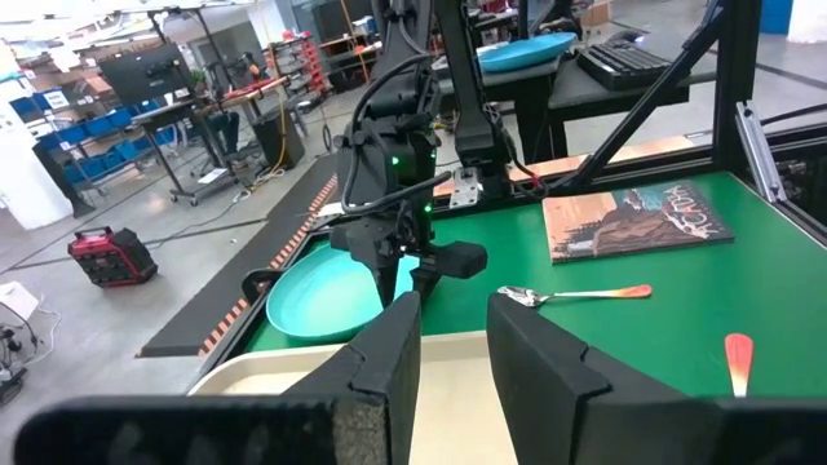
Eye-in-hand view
Distance from the fingertips to the tray at 460,430: 15.6in.
